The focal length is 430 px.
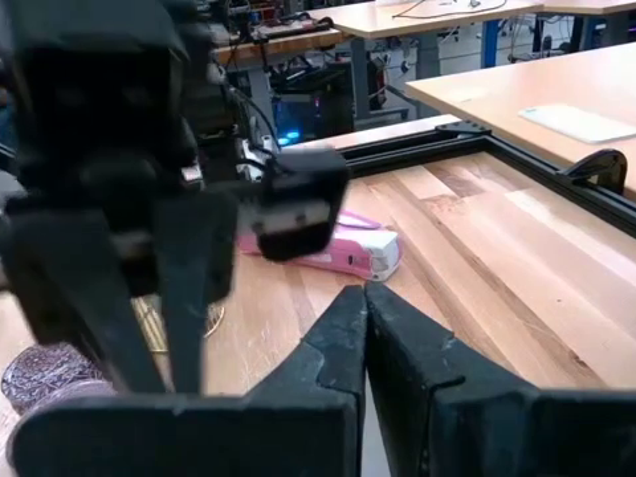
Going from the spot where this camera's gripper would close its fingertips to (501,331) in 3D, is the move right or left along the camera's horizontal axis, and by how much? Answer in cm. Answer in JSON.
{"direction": "right", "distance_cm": 11.6}

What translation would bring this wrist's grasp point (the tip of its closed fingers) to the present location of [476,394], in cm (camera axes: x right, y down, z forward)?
(0.9, 0.2, -5.2)

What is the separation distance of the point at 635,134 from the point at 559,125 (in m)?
0.088

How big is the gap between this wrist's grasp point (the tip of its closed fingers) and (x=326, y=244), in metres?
0.100

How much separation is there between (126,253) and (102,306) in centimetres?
2.5

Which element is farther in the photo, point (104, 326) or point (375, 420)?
point (375, 420)

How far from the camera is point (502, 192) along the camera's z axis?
1.502 feet

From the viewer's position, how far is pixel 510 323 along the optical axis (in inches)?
11.94

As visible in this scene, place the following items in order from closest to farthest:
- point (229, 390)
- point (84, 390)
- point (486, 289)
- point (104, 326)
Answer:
point (104, 326)
point (84, 390)
point (229, 390)
point (486, 289)

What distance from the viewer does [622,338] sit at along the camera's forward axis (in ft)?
0.917

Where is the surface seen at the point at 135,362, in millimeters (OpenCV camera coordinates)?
(-48, 33, 115)

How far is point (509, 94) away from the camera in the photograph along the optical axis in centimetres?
73.7

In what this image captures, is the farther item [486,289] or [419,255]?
[419,255]

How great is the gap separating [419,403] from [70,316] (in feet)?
0.329

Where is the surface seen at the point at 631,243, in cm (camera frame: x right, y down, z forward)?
(26.4, 0.4, 36.0)

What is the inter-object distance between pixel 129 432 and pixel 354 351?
42mm

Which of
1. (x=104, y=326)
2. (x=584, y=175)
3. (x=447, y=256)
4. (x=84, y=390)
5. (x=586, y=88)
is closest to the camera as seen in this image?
(x=104, y=326)

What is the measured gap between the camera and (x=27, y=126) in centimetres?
13.3

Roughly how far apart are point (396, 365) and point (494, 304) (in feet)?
0.903

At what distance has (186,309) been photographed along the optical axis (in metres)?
0.129

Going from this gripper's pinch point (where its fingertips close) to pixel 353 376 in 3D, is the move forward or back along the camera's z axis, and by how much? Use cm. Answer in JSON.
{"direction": "back", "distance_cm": 4.5}

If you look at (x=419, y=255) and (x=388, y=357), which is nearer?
(x=388, y=357)

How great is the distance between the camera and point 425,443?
2.46 inches

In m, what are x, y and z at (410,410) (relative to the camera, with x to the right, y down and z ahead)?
(0.015, 0.028, 0.070)

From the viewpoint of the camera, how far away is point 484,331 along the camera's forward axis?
0.986 ft

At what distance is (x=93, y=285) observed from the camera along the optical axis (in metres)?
0.121
